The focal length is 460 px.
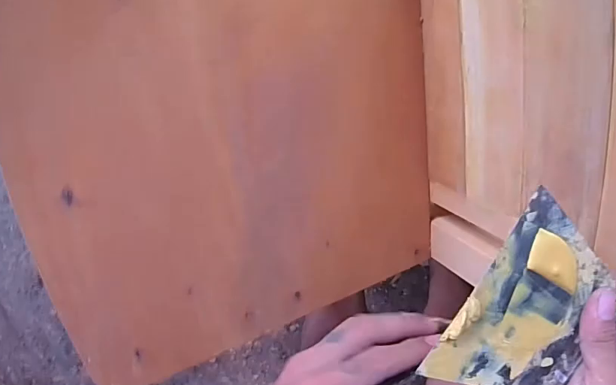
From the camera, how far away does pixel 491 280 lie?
0.206 meters

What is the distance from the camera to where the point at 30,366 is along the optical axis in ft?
3.971

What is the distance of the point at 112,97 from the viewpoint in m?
0.330

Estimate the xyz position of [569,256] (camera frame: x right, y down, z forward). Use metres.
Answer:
(0.132, 0.030, 0.207)

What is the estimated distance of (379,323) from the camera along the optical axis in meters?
0.259

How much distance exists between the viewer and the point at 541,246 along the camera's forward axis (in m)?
0.203

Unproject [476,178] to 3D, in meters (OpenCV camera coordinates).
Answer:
(0.153, -0.015, 0.405)

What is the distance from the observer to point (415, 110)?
0.445m

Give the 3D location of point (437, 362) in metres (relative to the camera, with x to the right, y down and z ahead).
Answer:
(0.064, 0.084, 0.213)

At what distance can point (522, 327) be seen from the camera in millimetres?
211

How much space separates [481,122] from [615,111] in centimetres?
13.7

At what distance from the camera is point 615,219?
26.8cm

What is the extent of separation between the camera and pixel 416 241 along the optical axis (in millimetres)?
497
